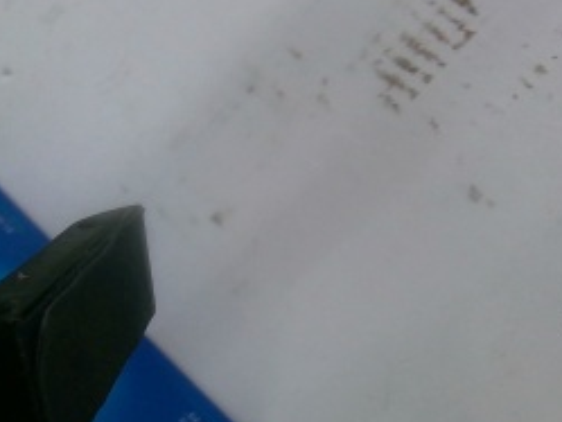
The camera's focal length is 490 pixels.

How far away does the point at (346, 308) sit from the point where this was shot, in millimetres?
In camera coordinates, the point at (346, 308) has a depth of 274 mm.
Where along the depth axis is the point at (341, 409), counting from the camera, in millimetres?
The point at (341, 409) appears at a camera distance of 277 mm.
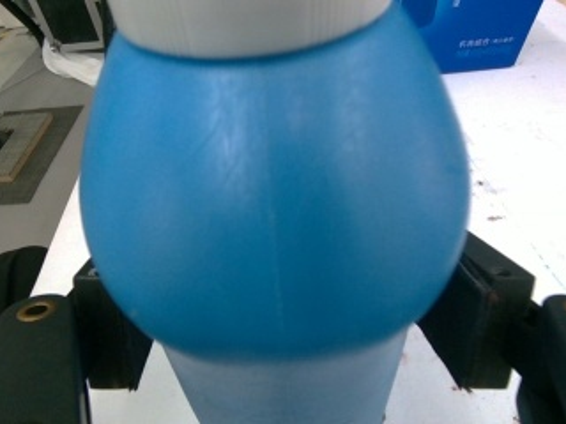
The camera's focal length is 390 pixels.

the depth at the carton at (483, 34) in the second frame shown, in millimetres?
Looking through the camera, the carton at (483, 34) in the second frame shown is about 348 mm away.
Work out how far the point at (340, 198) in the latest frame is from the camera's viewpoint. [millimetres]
The point at (340, 198) in the latest frame has a depth from the camera of 46 mm.
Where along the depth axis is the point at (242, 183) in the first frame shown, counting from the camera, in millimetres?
From where the picture was taken, the point at (242, 183) in the first frame shown is about 281 mm away.
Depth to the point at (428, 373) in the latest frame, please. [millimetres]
The point at (428, 373) in the latest frame appears at a camera distance of 185 mm.
